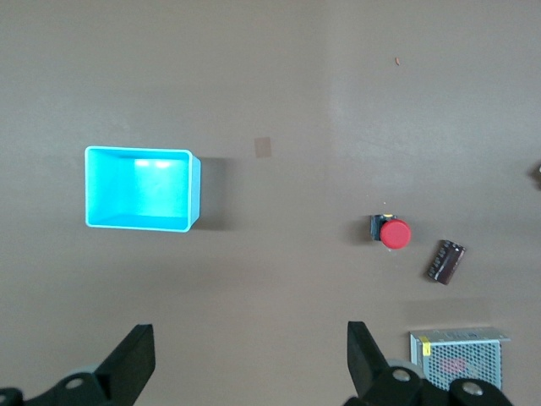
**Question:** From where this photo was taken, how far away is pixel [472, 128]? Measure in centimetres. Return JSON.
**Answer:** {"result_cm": 47}

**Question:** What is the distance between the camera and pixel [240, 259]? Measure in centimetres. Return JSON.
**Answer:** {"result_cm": 51}

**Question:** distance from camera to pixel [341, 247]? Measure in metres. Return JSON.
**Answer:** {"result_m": 0.50}

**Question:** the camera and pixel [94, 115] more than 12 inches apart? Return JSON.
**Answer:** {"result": true}

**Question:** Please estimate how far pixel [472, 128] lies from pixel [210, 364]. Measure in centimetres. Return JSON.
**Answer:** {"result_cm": 54}

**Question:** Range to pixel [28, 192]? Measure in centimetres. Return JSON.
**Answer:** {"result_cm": 51}

